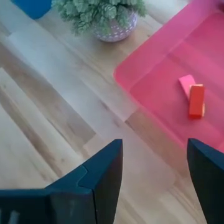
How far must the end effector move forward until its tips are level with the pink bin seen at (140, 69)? 9.6 inches
